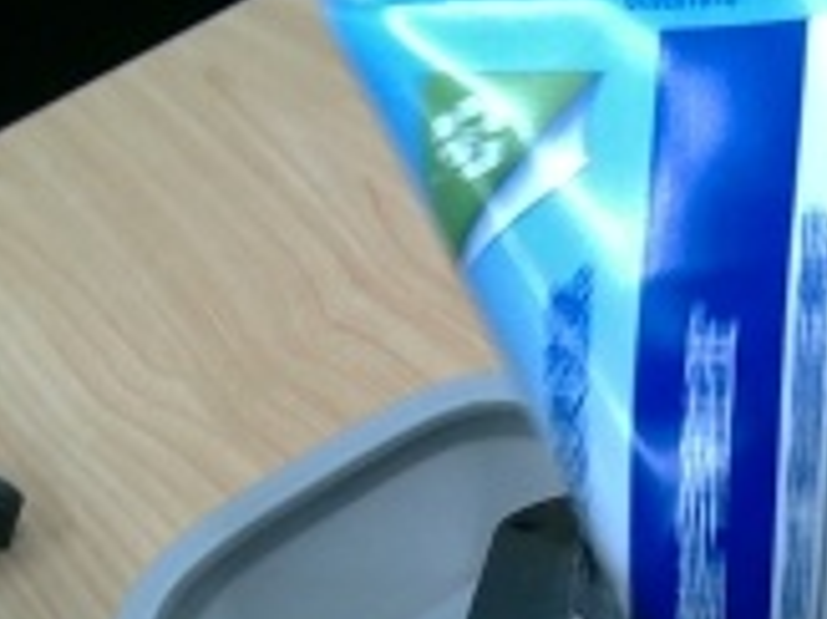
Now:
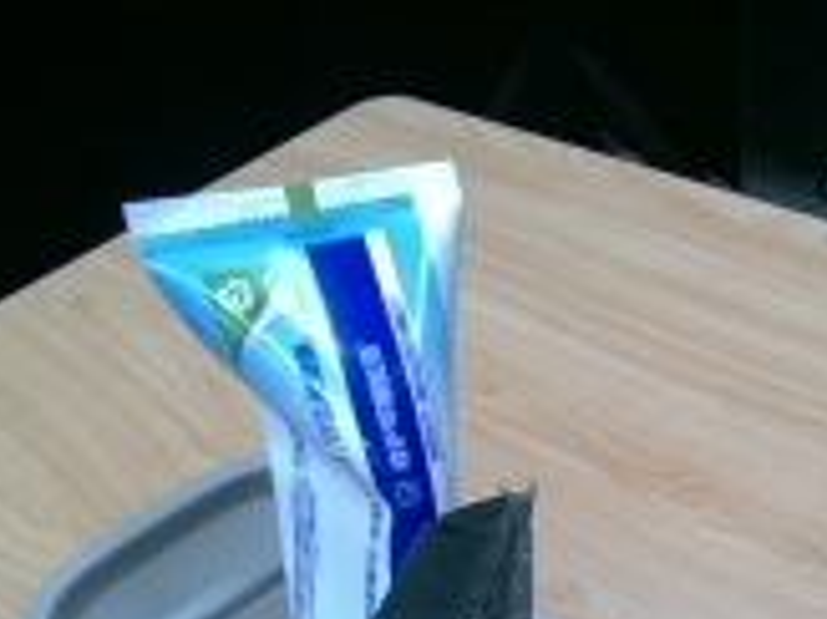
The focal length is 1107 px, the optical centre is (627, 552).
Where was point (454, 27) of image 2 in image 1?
out of view
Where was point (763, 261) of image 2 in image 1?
out of view
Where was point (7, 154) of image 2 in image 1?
out of view
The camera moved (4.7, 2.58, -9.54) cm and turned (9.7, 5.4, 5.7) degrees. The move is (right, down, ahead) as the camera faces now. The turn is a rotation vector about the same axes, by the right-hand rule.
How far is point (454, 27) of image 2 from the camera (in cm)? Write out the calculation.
Match in image 1: out of view, so can't triangulate
Depth ≈ 126.5 cm
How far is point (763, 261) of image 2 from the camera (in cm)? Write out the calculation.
Match in image 1: out of view, so can't triangulate
Depth ≈ 48.2 cm
